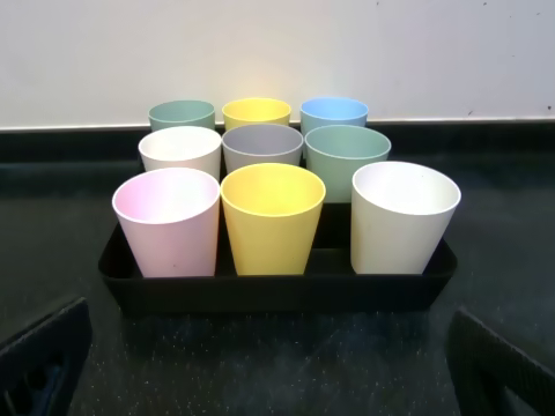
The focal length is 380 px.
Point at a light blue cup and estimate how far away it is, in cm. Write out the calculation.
Pixel: (333, 112)
Edge pixels: (300, 117), (367, 108)
Span in the image = sqrt((367 - 300)^2 + (117 - 108)^2) = 68 px
Real span ≈ 7.5 cm
Distance = focal length * real span / span in the image = 380 * 7.5 / 68 = 41.9 cm
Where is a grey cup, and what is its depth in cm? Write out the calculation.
Pixel: (261, 146)
Edge pixels: (224, 150), (303, 142)
Span in the image = sqrt((303 - 224)^2 + (150 - 142)^2) = 79 px
Real span ≈ 7.4 cm
Distance = focal length * real span / span in the image = 380 * 7.4 / 79 = 35.6 cm
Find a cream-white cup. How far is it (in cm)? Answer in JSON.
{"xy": [404, 217], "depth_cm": 24.4}
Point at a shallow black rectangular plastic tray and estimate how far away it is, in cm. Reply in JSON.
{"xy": [280, 292], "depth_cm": 27.8}
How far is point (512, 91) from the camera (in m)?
0.47
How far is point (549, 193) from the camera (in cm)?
42.4
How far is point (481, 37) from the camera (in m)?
0.43
